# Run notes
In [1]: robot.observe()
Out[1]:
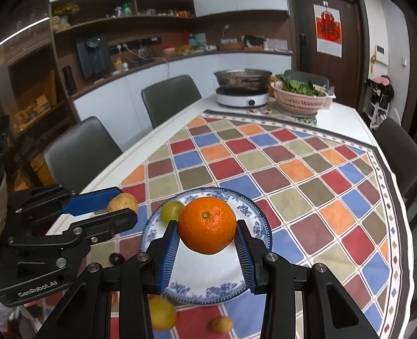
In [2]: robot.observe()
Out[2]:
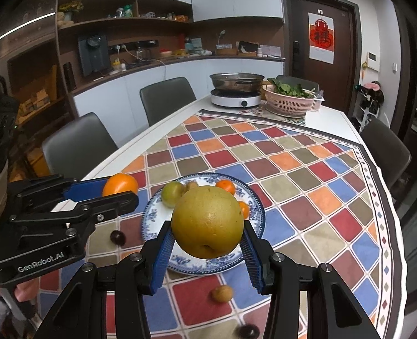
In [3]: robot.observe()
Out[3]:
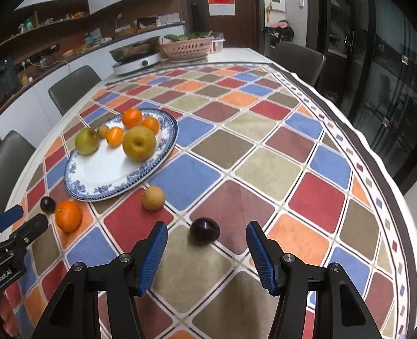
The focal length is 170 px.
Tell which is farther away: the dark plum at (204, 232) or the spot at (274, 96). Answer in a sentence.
Of the dark plum at (204, 232) and the spot at (274, 96), the one sitting further away is the spot at (274, 96).
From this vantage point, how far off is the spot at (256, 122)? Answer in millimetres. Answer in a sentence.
The spot at (256, 122) has a depth from the camera of 278 mm.
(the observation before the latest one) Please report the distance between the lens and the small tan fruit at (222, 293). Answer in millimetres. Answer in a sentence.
The camera depth at the small tan fruit at (222, 293) is 172 mm.
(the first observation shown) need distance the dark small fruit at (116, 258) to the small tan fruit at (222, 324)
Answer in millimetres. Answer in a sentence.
The segment joining the dark small fruit at (116, 258) and the small tan fruit at (222, 324) has a length of 194 mm.
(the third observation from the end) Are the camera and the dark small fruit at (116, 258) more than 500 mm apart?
no
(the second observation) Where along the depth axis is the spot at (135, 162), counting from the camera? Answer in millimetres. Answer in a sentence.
The depth of the spot at (135, 162) is 457 mm.
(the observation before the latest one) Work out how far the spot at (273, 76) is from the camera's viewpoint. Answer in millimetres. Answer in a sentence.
The image puts the spot at (273, 76) at a depth of 1532 mm.
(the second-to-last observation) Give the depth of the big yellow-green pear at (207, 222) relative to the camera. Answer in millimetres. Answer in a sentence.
The distance from the camera to the big yellow-green pear at (207, 222) is 88 mm.
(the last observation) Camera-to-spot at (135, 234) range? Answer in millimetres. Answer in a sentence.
The spot at (135, 234) sits 161 mm from the camera.
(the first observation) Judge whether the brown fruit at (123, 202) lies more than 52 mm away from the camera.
yes
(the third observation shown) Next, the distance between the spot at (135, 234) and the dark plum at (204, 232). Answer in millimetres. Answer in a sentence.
The vector from the spot at (135, 234) to the dark plum at (204, 232) has a length of 80 mm.
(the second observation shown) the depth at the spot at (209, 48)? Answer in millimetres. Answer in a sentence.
From the lens, the spot at (209, 48) is about 1830 mm away.
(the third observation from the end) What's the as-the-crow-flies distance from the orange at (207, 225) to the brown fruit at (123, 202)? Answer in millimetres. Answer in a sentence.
Taking depth into account, the orange at (207, 225) and the brown fruit at (123, 202) are 74 mm apart.
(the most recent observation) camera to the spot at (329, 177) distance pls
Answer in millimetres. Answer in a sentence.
From the lens, the spot at (329, 177) is about 192 mm away.
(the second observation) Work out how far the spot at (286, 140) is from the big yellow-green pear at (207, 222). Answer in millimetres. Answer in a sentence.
The big yellow-green pear at (207, 222) lies at a distance from the spot at (286, 140) of about 490 mm.
